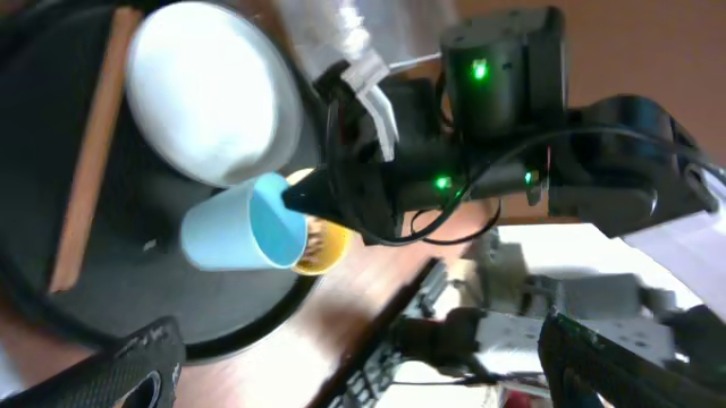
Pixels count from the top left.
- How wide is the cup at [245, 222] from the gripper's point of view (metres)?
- 0.070 m
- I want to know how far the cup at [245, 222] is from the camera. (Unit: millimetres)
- 273 mm
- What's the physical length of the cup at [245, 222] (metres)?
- 0.106 m
